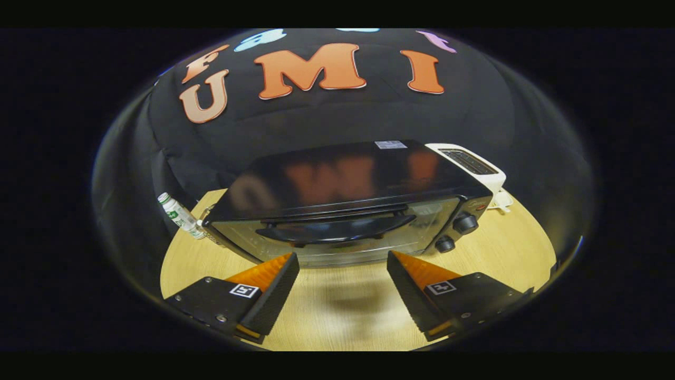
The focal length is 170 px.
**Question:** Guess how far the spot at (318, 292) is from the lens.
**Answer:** Roughly 10.1 inches.

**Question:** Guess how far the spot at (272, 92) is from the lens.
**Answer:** Roughly 16.9 inches.

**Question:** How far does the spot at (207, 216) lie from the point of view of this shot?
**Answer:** Roughly 6.9 inches.

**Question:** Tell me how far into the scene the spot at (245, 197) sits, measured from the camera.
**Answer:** Roughly 7.8 inches.

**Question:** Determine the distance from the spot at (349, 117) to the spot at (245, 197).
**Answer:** Roughly 19.1 inches.

